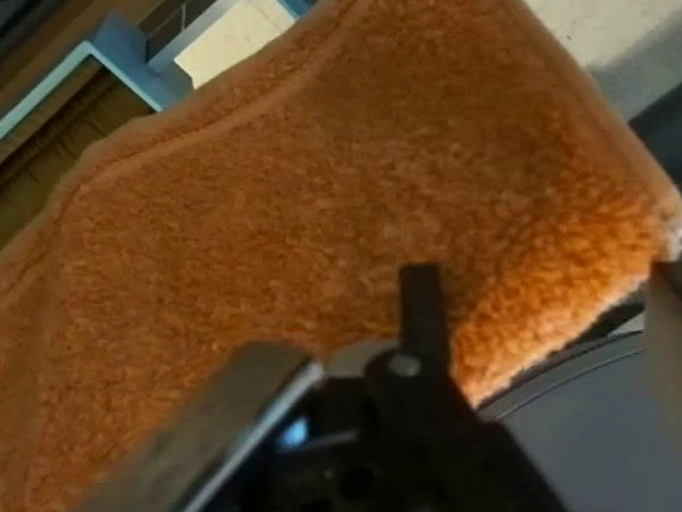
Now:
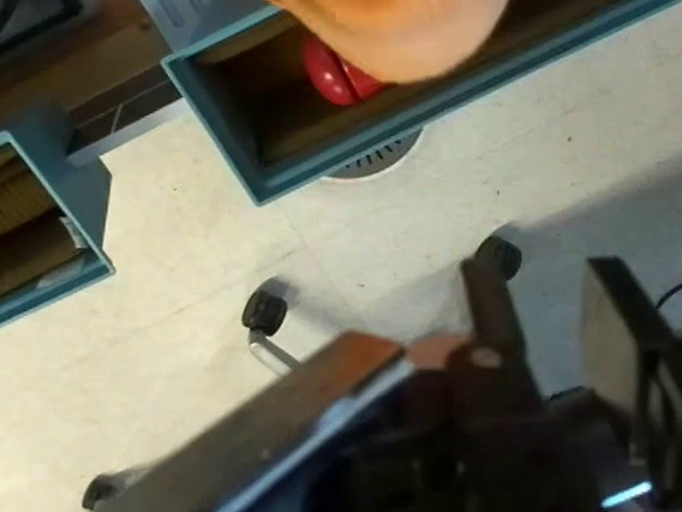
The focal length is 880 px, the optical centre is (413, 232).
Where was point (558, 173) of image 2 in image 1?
[627, 4]
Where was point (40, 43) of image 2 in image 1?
out of view
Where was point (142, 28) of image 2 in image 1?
out of view
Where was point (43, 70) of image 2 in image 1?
out of view
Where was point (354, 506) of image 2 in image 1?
on the gripper
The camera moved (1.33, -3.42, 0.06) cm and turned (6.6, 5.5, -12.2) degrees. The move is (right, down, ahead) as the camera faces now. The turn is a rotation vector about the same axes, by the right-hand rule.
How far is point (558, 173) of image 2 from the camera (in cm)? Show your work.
Same point in image 1: (627, 4)
Lens distortion: small
With the camera's turn undone = (627, 4) rotated by (-6.6, -5.5, 12.2) degrees = (567, 151)
Parallax in y = 151 - 173 = -22 px
Pixels from centre = 151 - 232 = -81 px
Depth = (focal length * move down - pixels from centre * move ahead) / parallax = (880 * (-3.42) - (-81) * 0.06) / (-22) = (-3009.6 - (-4.86)) / (-22) = -3004.74 / (-22) = 136.6 cm
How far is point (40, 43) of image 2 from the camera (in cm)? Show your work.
Same point in image 1: out of view, so can't triangulate
Depth by eye ~ 58.5 cm
